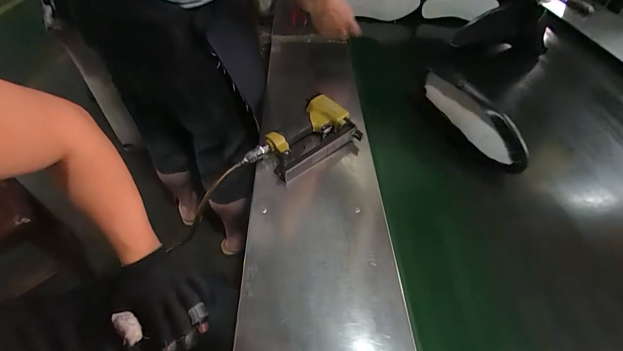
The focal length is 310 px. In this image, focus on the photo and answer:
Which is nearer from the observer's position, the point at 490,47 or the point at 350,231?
the point at 350,231

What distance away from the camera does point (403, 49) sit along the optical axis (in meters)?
1.150

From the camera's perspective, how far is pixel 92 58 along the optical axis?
1125 millimetres

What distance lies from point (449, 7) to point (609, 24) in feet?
2.177

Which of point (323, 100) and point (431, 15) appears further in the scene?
point (431, 15)

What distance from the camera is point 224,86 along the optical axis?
68.4 centimetres

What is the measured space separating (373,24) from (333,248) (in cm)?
92.0

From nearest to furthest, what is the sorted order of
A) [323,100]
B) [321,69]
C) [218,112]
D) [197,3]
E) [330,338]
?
1. [330,338]
2. [197,3]
3. [323,100]
4. [218,112]
5. [321,69]

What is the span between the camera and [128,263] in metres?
0.448

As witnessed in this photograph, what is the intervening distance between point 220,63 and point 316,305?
19.48 inches

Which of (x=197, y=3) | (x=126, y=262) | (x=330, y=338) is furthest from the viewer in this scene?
(x=197, y=3)

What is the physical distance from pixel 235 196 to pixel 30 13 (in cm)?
102.6

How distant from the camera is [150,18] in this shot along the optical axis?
0.586 meters

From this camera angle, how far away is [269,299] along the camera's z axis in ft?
1.355

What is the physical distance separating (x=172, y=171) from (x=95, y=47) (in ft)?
1.354

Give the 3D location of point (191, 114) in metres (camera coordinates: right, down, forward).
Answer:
(-0.298, -0.151, 0.779)

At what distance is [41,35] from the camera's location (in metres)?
1.151

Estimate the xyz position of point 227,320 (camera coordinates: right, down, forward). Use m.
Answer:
(-0.117, 0.201, 0.434)

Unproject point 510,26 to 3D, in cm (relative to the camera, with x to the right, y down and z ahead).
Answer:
(60.7, -45.6, 95.4)

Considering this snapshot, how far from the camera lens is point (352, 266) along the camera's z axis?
17.66 inches

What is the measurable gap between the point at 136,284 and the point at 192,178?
2.128 feet

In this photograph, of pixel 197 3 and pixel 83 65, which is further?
pixel 83 65

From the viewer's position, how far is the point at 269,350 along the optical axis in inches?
14.76
